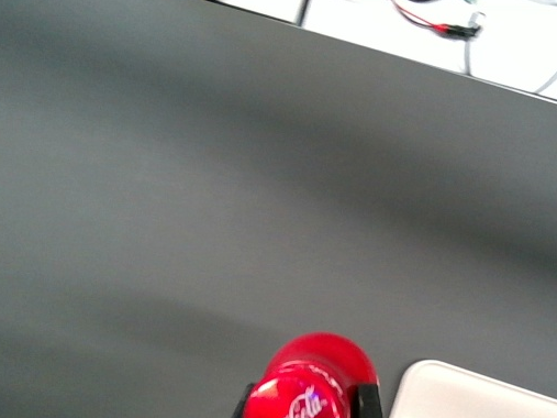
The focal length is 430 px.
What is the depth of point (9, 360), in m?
0.54
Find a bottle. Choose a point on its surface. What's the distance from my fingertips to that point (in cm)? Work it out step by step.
Where the fingertips would meet: at (307, 406), depth ≈ 15.5 cm
Bottle: at (298, 408), depth ≈ 11.5 cm
Ahead = object depth − fingertip depth = 11.5 − 15.5 = -4.0 cm
Right of the fingertips ≈ 0.0 cm
Down from the fingertips ≈ -1.3 cm
Distance = √(ahead² + right² + down²) = √((-4.0)² + 0.0² + (-1.3)²) = 4.2 cm
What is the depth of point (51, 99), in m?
0.54
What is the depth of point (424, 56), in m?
0.54
